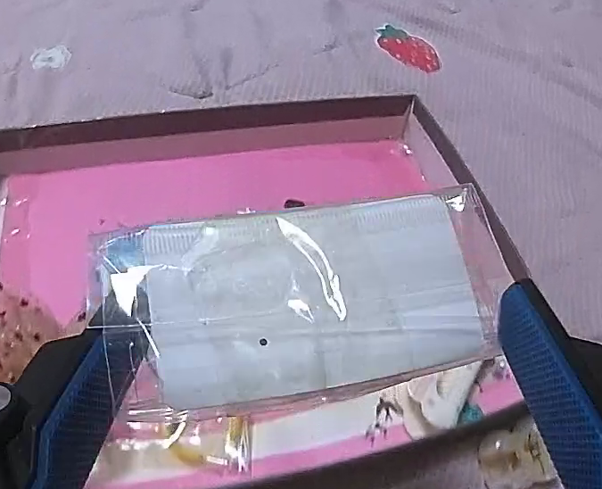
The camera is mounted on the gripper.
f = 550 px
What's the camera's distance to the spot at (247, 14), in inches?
18.4 in
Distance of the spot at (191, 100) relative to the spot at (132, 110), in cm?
4.5 cm
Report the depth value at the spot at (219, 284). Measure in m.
0.110 m
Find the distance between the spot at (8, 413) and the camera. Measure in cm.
7.2 cm
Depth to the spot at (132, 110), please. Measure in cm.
37.5 cm
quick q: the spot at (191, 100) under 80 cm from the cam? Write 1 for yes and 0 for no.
1
